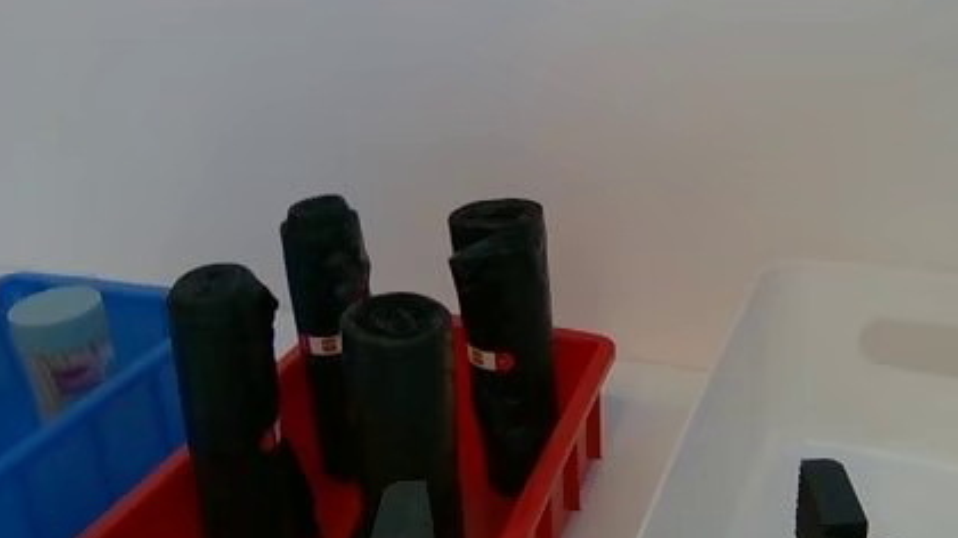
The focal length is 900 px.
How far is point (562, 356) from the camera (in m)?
0.52
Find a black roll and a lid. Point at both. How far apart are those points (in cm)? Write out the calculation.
Black roll: at (498, 235), depth ≈ 42.8 cm
Lid: at (58, 320), depth ≈ 51.3 cm
Offset across the image ≈ 26.8 cm
Depth offset = 51.3 − 42.8 = 8.5 cm
Total distance = √(offset across the image² + depth offset²) = √(26.8² + 8.5²) = 28.1 cm
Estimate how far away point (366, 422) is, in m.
0.35
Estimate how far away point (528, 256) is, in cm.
43.5
